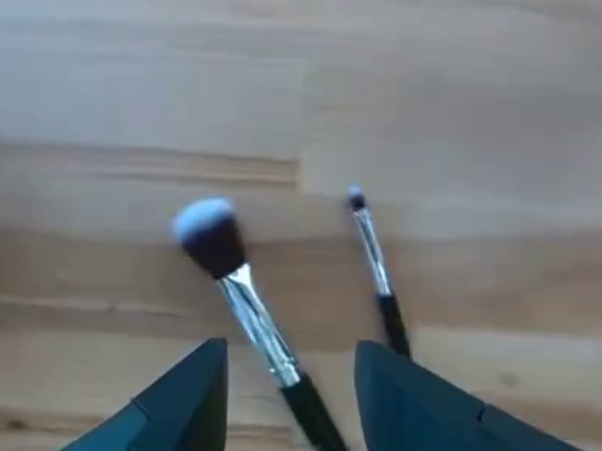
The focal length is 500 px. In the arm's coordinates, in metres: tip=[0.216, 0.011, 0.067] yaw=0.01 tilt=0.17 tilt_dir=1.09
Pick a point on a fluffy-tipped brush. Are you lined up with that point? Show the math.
Fluffy-tipped brush: at (251, 323)
Going straight down, the gripper lands at: (268, 295)
Offset right in the picture ≈ -0.006 m
Offset up in the picture ≈ -0.010 m
Picture right, in the arm's axes = (cos(yaw), sin(yaw)) = (cos(0.01), sin(0.01)) = (1.000, 0.010)
Picture up, in the arm's axes = (-sin(yaw), cos(yaw)) = (-0.010, 1.000)
Move = offset right * picture right + offset up * picture up = -0.006 * (1.000, 0.010) + (-0.010) * (-0.010, 1.000) = (-0.006, -0.010) m
Goal = tip + move = (0.216, 0.011) + (-0.006, -0.010) = (0.210, 0.001) m
Length of the move = sqrt((-0.006)^2 + (-0.010)^2) = 0.012 m
Lined up (within 0.02 m)? 0.012 < 0.02, so yes
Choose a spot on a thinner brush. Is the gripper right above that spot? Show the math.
Thinner brush: at (382, 286)
Going straight down, the gripper lands at: (268, 295)
Offset right in the picture ≈ 0.040 m
Offset up in the picture ≈ 0.004 m
Picture right, in the arm's axes = (cos(yaw), sin(yaw)) = (cos(0.01), sin(0.01)) = (1.000, 0.010)
Picture up, in the arm's axes = (-sin(yaw), cos(yaw)) = (-0.010, 1.000)
Move = offset right * picture right + offset up * picture up = 0.040 * (1.000, 0.010) + 0.004 * (-0.010, 1.000) = (0.040, 0.004) m
Goal = tip + move = (0.216, 0.011) + (0.040, 0.004) = (0.256, 0.015) m
Length of the move = sqrt(0.040^2 + 0.004^2) = 0.040 m
Lined up (within 0.02 m)? 0.040 >= 0.02, so no
